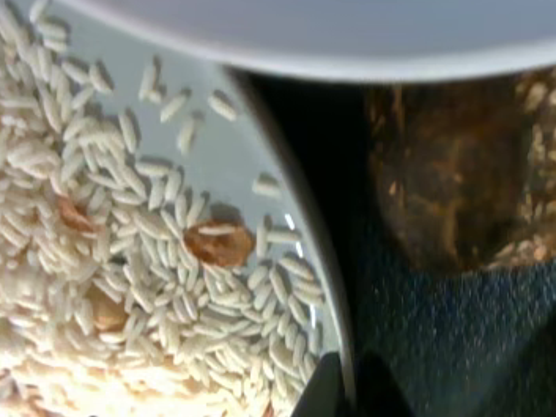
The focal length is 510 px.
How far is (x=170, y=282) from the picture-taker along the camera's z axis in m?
0.106

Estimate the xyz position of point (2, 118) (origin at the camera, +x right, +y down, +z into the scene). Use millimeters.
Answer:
(-53, -18, 108)

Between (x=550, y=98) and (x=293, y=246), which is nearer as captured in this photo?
(x=550, y=98)

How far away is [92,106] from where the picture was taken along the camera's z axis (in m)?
0.102

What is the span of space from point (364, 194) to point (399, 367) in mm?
37

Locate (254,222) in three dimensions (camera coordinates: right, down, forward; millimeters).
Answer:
(-4, 3, 99)

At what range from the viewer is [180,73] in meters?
0.095

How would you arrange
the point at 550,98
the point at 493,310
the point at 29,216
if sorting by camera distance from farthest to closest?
1. the point at 29,216
2. the point at 493,310
3. the point at 550,98

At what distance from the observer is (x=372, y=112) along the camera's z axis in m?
0.085

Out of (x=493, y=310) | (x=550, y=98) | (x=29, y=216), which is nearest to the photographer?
(x=550, y=98)

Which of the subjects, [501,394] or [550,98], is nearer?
[550,98]

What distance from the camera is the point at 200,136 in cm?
9.7

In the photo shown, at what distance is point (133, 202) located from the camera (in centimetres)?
10.5

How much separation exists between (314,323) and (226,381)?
0.93 inches

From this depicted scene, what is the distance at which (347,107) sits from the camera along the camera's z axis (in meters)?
0.089

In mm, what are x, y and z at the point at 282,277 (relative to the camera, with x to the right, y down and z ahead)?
(1, 13, 99)

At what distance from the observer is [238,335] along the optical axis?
0.104m

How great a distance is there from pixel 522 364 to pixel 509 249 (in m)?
0.029

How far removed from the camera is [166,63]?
9.5 centimetres

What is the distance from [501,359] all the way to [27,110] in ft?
0.337
